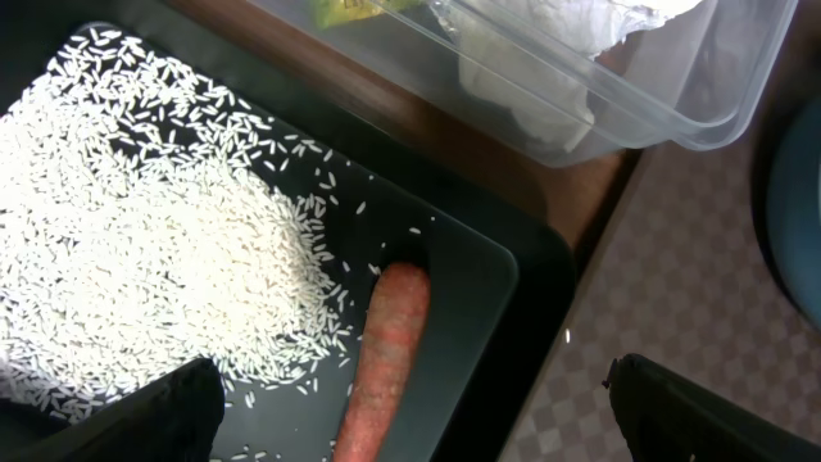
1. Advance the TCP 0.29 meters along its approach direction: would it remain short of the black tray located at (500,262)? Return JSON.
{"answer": false}
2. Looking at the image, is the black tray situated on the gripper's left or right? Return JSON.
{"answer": "right"}
